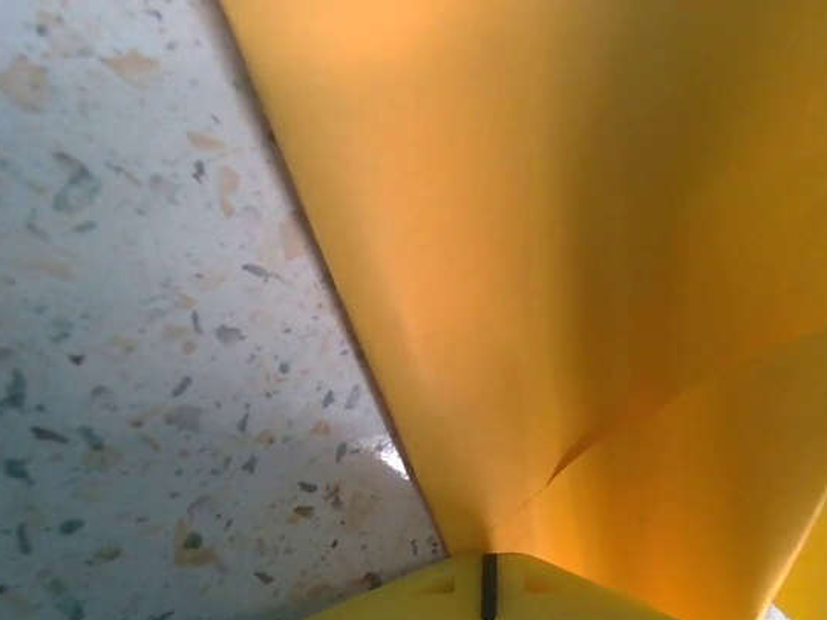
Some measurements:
Along the gripper's pointing direction, the orange-yellow paper sheet seen at (x=628, y=233) lies ahead of the fingertips by 25 mm.
Relative to the jaws, the side-to-side position of the orange-yellow paper sheet seen at (x=628, y=233) is 21 mm to the right.
